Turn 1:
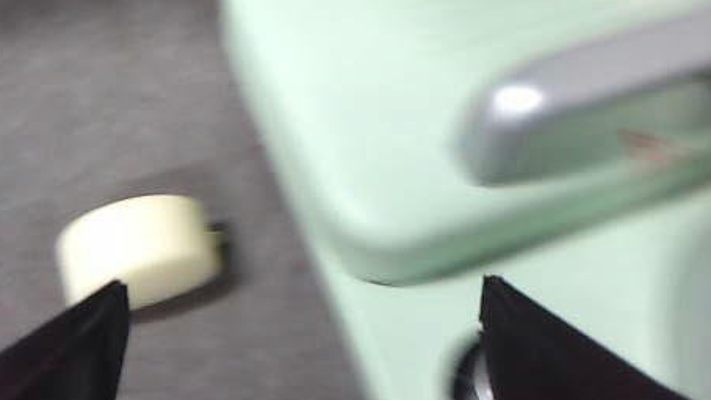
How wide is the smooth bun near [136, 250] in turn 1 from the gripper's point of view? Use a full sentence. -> The real-world width of the smooth bun near [136, 250] in turn 1 is close to 4.6 cm.
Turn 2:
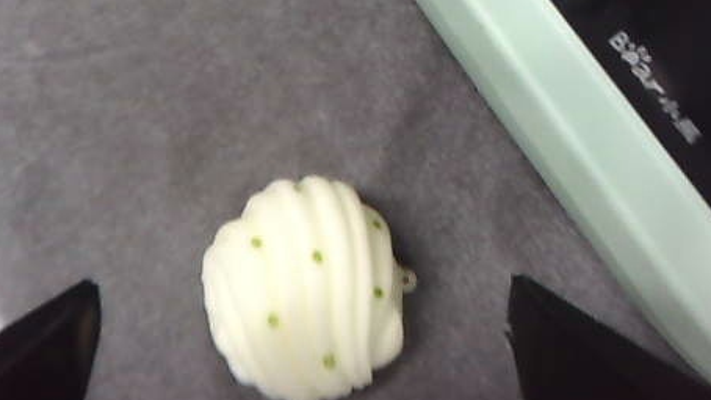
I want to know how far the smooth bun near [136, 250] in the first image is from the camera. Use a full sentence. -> The camera is separated from the smooth bun near [136, 250] in the first image by 28.6 cm.
